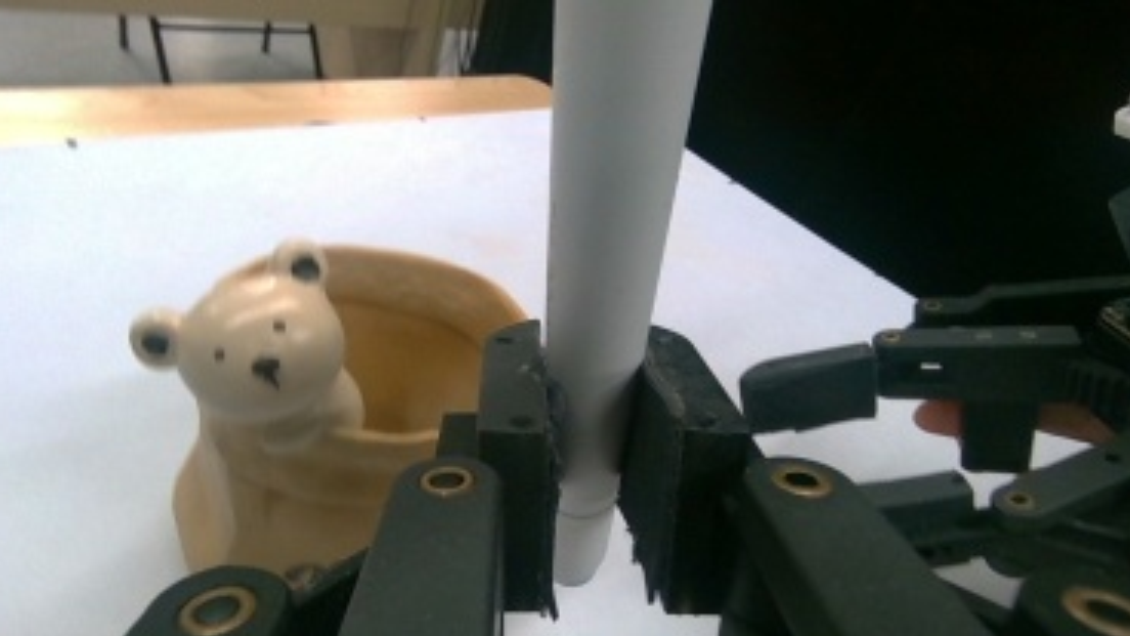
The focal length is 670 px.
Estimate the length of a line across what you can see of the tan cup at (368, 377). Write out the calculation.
Physical size ≈ 9.6 cm
Endpoints: (178, 473), (513, 305)
Size in pixels = √((513 - 178)² + (473 - 305)²) = 375 px
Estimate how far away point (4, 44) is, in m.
1.74
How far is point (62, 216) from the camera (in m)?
0.27
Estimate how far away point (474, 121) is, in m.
0.45
